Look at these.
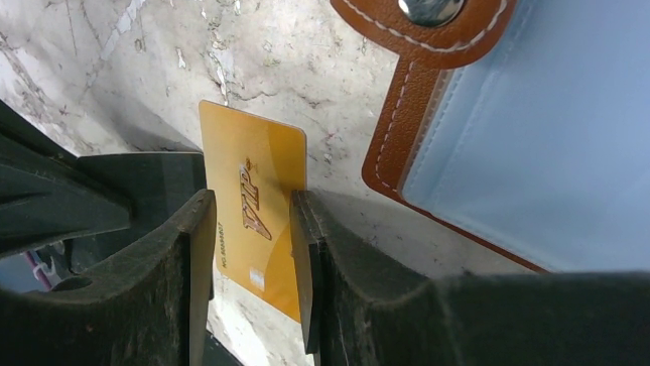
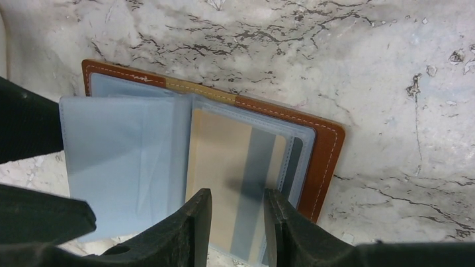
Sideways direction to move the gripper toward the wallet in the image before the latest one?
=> right
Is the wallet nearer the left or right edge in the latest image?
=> left
